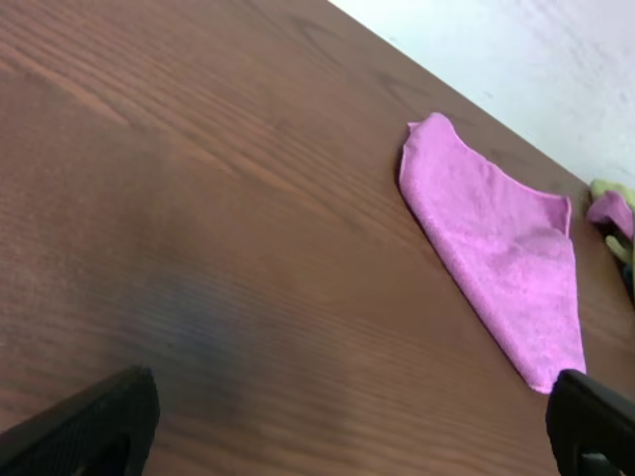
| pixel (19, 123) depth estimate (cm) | 23.4 |
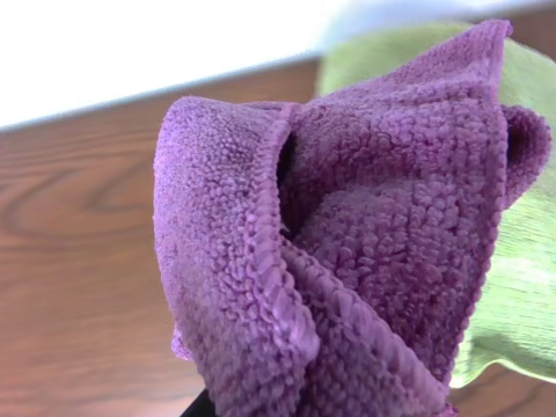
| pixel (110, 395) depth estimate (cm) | 35.4 |
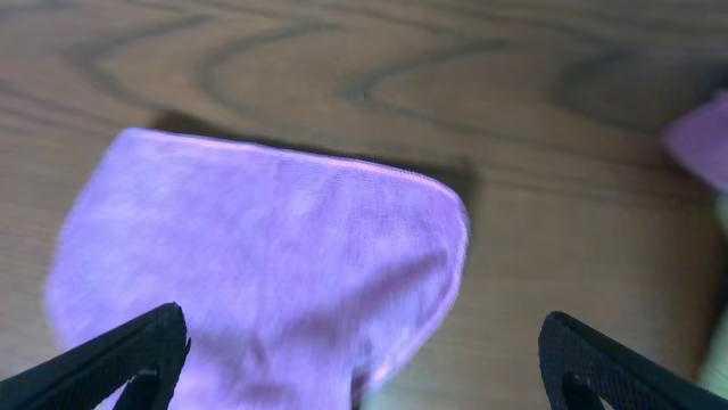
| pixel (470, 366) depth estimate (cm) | 24.7 |
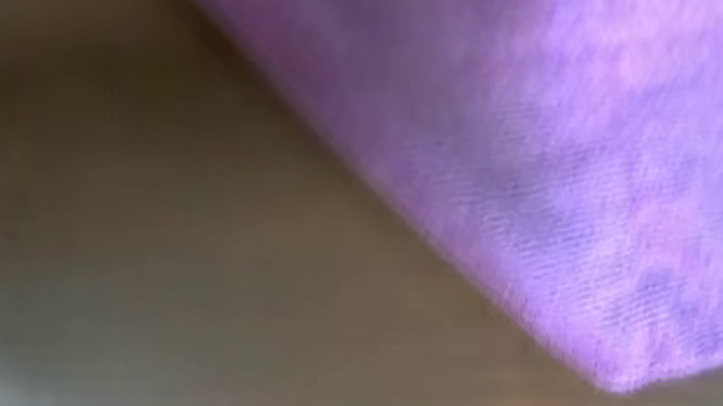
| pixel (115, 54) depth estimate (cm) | 17.2 |
